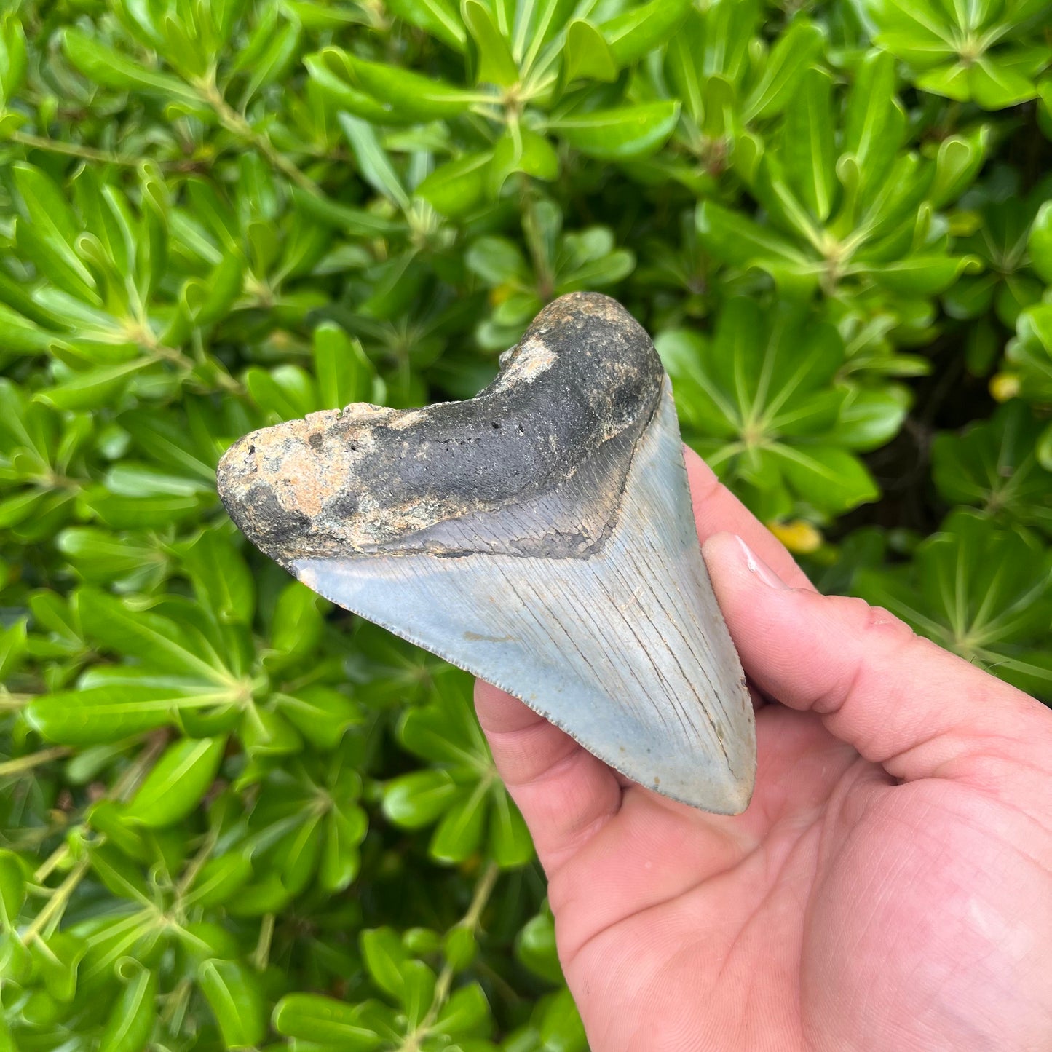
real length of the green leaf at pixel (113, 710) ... 6.6 cm
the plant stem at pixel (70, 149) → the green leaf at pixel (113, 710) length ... 21.6 cm
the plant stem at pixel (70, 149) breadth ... 0.5 cm
